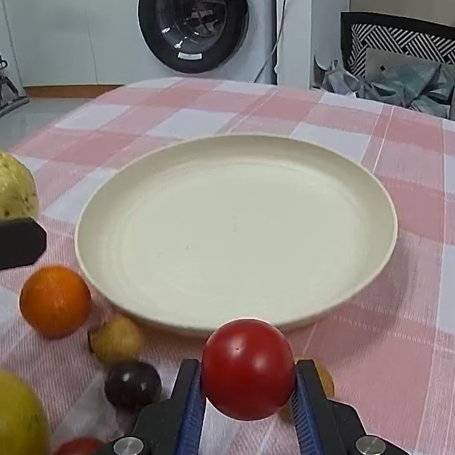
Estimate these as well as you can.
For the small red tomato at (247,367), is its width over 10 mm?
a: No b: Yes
b: Yes
